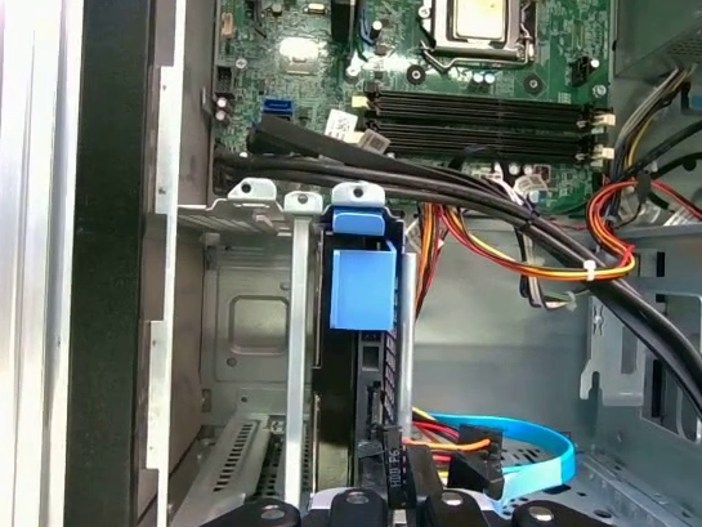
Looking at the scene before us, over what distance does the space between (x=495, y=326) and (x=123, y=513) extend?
0.25 m

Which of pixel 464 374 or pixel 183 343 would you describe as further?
pixel 464 374

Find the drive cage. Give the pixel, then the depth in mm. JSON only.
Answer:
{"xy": [242, 321], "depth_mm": 317}

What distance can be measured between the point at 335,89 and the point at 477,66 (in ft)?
0.29

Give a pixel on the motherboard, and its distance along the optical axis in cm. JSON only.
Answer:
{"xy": [468, 52], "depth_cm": 30.8}

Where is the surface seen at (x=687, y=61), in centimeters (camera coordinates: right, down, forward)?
(20.3, -12.2, 29.9)

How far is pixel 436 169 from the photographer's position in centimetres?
25.0

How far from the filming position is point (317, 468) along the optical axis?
170 millimetres

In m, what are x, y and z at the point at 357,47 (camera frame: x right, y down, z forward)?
(0.004, -0.131, 0.308)

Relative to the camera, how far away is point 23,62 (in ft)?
1.03

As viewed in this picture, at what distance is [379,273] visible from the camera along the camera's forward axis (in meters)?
0.17

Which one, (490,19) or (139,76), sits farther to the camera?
(490,19)

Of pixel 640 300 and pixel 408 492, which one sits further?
pixel 640 300

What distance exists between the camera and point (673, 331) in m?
0.22

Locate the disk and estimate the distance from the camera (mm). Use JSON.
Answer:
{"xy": [362, 335], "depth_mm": 171}

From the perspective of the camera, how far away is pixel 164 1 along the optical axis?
15.2cm

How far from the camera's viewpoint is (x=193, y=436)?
11.08 inches

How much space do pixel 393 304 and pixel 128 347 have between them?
0.271 ft

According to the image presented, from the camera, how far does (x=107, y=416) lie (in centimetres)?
14.5

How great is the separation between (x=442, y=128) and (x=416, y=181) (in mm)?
83
